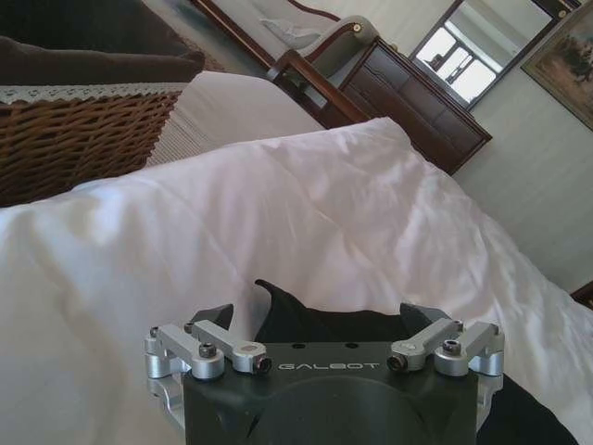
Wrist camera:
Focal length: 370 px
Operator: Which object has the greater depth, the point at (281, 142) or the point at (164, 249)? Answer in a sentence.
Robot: The more distant is the point at (281, 142).
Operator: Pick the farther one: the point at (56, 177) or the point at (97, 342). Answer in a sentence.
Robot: My answer is the point at (56, 177).
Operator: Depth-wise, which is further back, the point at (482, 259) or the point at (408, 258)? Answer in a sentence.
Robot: My answer is the point at (482, 259).
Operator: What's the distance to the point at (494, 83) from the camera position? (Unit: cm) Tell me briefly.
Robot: Depth: 287.4 centimetres.
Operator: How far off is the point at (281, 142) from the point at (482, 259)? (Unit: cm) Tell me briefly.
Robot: Best guess: 54.9 centimetres.
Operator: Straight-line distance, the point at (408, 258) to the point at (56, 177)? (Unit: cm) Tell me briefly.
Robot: ~46.7 centimetres
